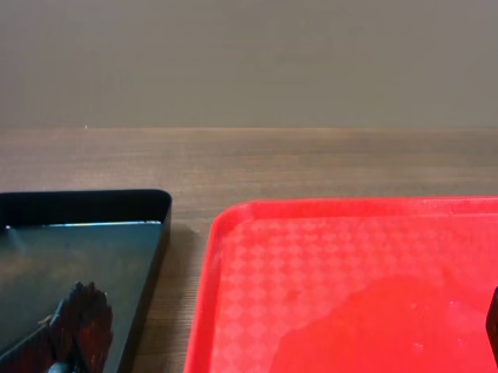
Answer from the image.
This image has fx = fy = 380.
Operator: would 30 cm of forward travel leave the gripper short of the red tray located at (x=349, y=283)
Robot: no
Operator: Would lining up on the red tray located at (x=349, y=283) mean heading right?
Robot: yes
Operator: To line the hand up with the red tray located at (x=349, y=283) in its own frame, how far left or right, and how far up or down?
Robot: right 4.3 cm / down 15.6 cm
